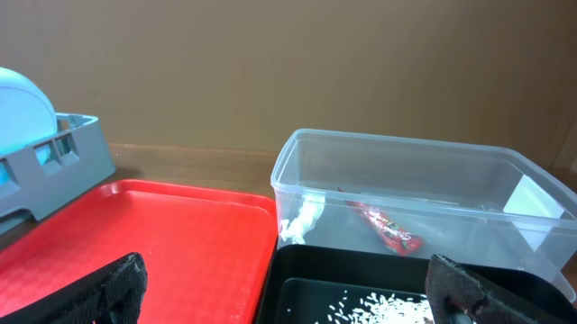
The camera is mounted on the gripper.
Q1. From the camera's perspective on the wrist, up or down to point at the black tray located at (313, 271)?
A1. down

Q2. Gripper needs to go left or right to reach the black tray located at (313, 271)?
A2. right

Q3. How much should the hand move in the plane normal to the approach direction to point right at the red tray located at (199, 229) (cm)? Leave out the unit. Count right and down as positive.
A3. [-11.7, 17.6]

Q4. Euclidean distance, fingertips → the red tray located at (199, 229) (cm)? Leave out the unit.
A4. 32.5

